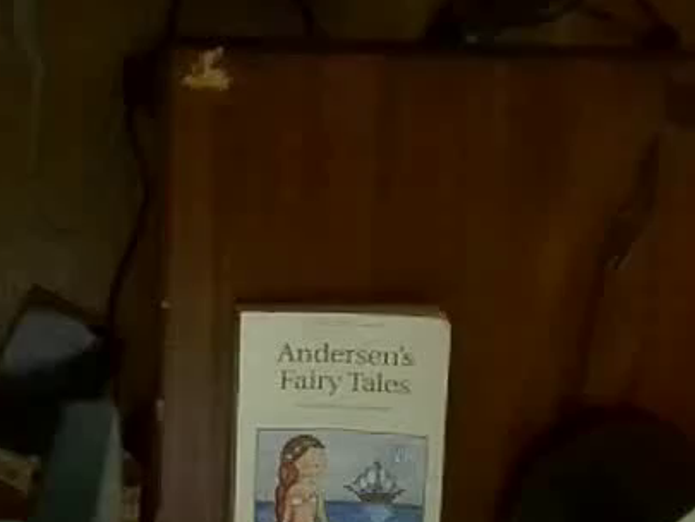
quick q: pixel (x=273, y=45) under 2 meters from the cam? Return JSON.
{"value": true}
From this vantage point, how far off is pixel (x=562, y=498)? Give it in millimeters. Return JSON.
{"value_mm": 797}
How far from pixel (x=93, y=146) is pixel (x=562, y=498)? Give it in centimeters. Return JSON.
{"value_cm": 64.7}
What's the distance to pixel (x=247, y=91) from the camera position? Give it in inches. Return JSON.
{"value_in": 29.4}
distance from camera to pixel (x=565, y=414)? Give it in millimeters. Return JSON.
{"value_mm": 825}
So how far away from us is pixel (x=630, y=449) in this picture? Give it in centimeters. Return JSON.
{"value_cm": 80.6}
